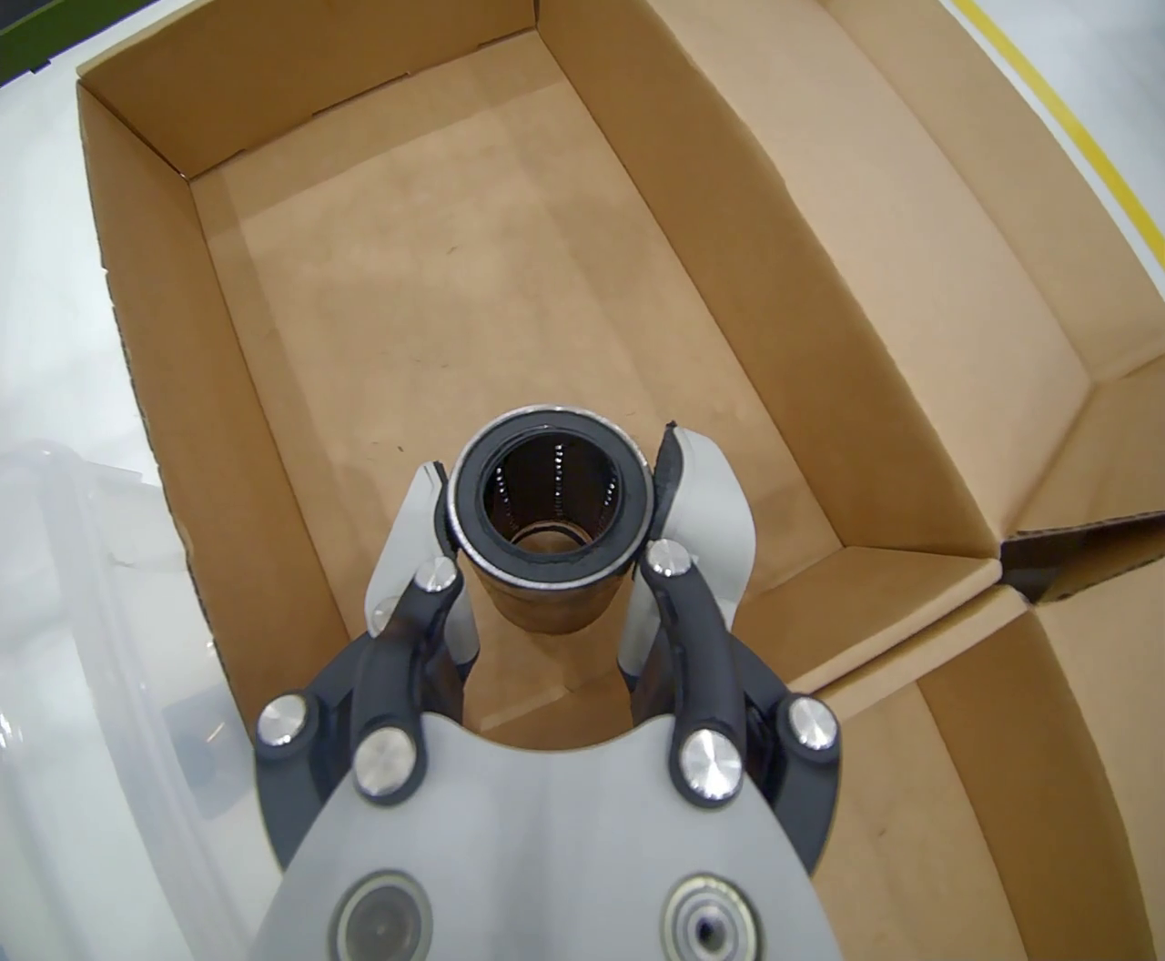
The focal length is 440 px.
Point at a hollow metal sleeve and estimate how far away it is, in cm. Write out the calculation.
Position in the image: (551, 564)
Edge pixels: (473, 564), (644, 458)
Apparent size = sqrt((644 - 473)^2 + (564 - 458)^2) = 201 px
Actual size ≈ 4.9 cm
Depth = focal length * actual size / apparent size = 440 * 4.9 / 201 = 10.7 cm
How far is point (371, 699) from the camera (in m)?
0.07
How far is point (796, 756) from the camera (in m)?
0.06
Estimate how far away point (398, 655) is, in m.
0.07
